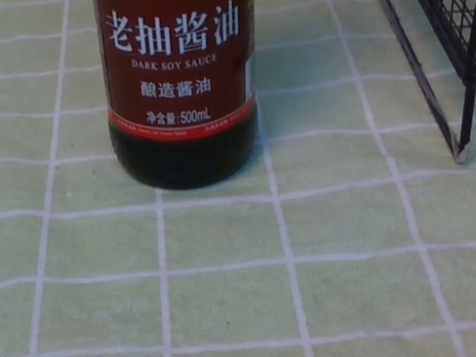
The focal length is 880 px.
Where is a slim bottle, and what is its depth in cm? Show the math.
Position in the image: (177, 41)
Edges: (99, 41), (254, 38)
Span in pixels = √((254 − 99)² + (41 − 38)²) = 155 px
Real span ≈ 5.8 cm
Distance = focal length × real span / span in pixels = 880 × 5.8 / 155 = 32.9 cm
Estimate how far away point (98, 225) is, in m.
0.360
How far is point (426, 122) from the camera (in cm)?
38.7
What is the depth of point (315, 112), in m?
0.402
